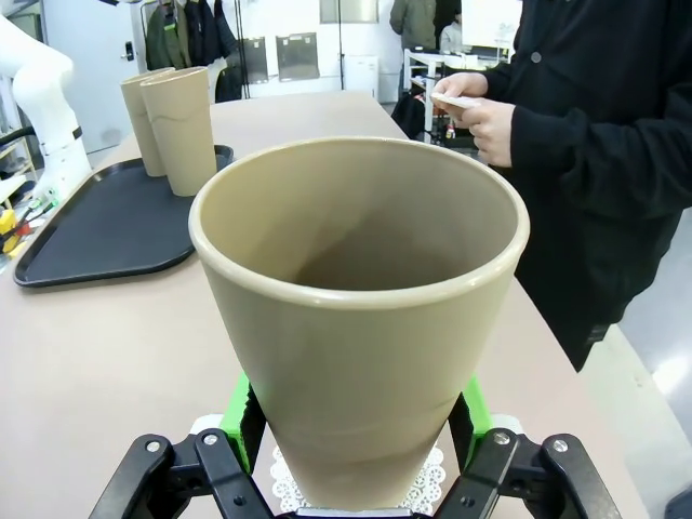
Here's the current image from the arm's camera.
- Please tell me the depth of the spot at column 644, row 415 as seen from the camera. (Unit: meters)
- 1.098 meters
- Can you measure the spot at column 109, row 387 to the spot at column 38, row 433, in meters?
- 0.073 meters
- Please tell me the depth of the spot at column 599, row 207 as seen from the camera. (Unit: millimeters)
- 395 millimeters
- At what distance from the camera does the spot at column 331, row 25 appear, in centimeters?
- 351.0 centimeters
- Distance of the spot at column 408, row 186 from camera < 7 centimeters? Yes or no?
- No
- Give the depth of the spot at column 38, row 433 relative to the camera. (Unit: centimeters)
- 20.5 centimeters
